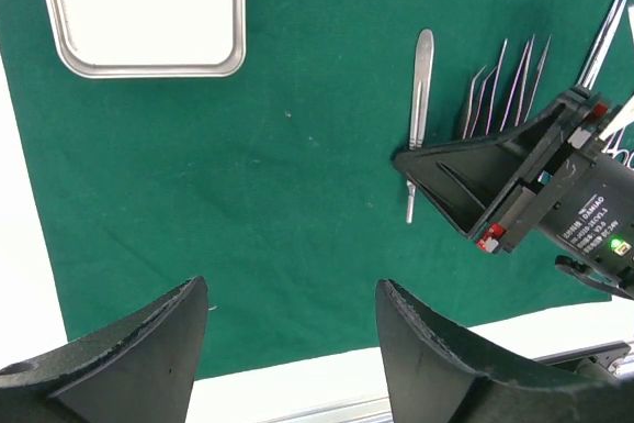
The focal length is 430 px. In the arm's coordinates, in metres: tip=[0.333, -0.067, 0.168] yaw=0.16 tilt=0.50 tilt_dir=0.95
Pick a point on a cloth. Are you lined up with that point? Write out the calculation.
Cloth: pixel (251, 181)
Going straight down, the gripper lands at: (217, 147)
Error right in the image ≈ 0.021 m
Error up in the image ≈ -0.027 m
Image right, in the arm's axes = (cos(yaw), sin(yaw)) = (cos(0.16), sin(0.16)) = (0.987, 0.159)
Image up, in the arm's axes = (-sin(yaw), cos(yaw)) = (-0.159, 0.987)
Move = error right × image right + error up × image up = 0.021 × (0.987, 0.159) + (-0.027) × (-0.159, 0.987) = (0.025, -0.023) m
Goal = tip + move = (0.333, -0.067) + (0.025, -0.023) = (0.358, -0.090) m
Distance to move = √(0.025² + (-0.023)²) = 0.034 m
Lined up (within 0.02 m)? 0.034 ≥ 0.02, so no
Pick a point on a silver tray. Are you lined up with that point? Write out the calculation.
Silver tray: pixel (123, 22)
Going straight down, the gripper lands at: (217, 147)
Error right in the image ≈ -0.042 m
Error up in the image ≈ 0.073 m
Image right, in the arm's axes = (cos(yaw), sin(yaw)) = (cos(0.16), sin(0.16)) = (0.987, 0.159)
Image up, in the arm's axes = (-sin(yaw), cos(yaw)) = (-0.159, 0.987)
Move = error right × image right + error up × image up = -0.042 × (0.987, 0.159) + 0.073 × (-0.159, 0.987) = (-0.053, 0.065) m
Goal = tip + move = (0.333, -0.067) + (-0.053, 0.065) = (0.280, -0.002) m
Distance to move = √((-0.053)² + 0.065²) = 0.084 m
Lined up (within 0.02 m)? 0.084 ≥ 0.02, so no
